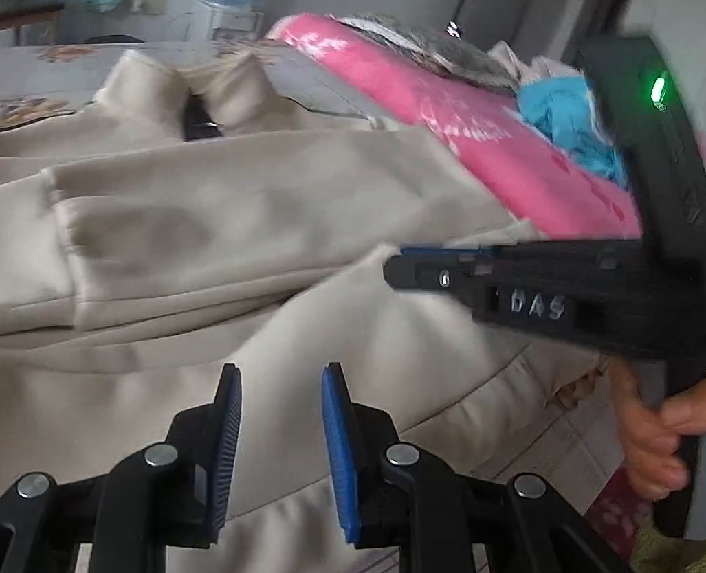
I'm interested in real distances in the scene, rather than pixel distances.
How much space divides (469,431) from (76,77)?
530mm

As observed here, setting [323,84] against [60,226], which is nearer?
[60,226]

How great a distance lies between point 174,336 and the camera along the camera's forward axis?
0.18 meters

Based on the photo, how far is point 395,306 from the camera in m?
0.20

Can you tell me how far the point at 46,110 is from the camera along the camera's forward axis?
30.6cm

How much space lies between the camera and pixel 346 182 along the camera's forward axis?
33.3 centimetres

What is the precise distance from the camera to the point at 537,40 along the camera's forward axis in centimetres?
279.5

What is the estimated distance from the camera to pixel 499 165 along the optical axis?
489mm

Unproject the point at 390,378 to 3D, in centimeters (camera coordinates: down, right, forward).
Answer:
(3.8, 1.6, 17.3)

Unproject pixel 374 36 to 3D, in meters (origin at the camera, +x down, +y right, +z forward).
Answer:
(-0.527, 0.066, 0.789)

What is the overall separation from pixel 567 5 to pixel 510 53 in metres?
2.70

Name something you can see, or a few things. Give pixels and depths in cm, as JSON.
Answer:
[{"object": "pink quilt", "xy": [418, 95], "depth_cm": 58.6}, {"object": "grey flowered sheet", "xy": [5, 69], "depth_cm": 34.8}, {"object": "large beige sweatshirt", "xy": [212, 220], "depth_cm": 25.4}]

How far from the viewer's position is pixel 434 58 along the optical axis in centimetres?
73.4

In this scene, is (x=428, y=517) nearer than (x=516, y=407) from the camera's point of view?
Yes

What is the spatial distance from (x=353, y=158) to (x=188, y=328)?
228 mm

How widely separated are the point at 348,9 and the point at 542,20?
1.82 meters

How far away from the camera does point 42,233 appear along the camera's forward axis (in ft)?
0.58
